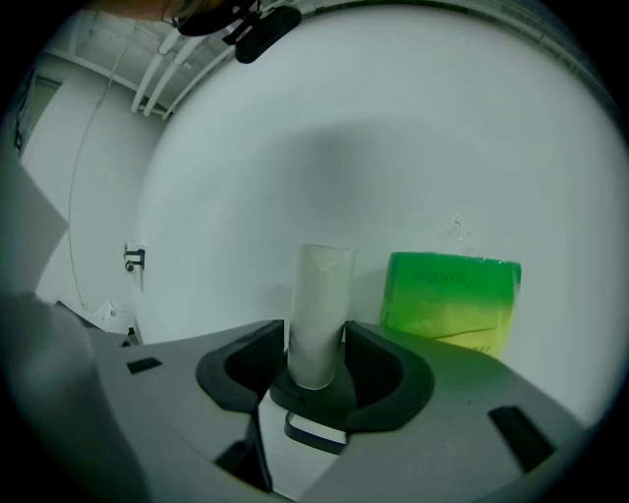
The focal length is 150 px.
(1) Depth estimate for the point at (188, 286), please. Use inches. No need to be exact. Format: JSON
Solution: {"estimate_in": 10}
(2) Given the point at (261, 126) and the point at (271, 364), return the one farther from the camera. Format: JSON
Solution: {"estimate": "point at (261, 126)"}
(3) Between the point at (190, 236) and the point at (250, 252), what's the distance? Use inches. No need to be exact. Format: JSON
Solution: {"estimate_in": 7}
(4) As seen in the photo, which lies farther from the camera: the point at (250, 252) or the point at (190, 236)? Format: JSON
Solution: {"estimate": "point at (190, 236)"}
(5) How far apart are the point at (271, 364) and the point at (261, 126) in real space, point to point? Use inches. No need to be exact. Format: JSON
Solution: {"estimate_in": 13}
